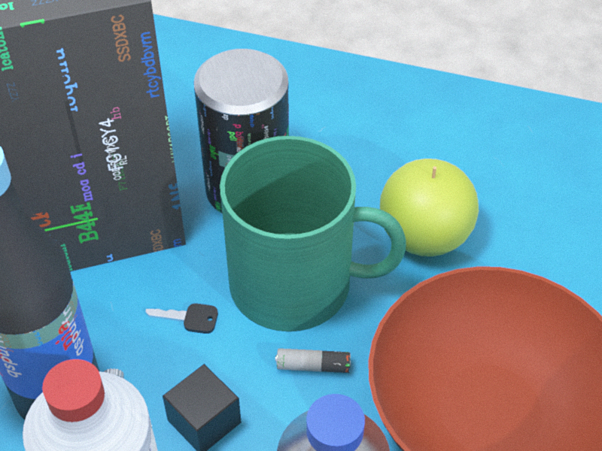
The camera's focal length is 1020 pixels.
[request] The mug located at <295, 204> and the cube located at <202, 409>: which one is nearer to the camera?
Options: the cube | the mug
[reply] the cube
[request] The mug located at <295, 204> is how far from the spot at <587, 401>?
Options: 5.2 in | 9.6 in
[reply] 9.6 in
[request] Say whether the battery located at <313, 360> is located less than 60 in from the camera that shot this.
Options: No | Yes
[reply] Yes
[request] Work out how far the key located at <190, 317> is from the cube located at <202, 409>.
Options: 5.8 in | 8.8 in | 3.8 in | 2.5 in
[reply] 3.8 in
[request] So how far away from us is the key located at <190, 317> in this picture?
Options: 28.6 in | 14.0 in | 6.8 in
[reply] 28.6 in
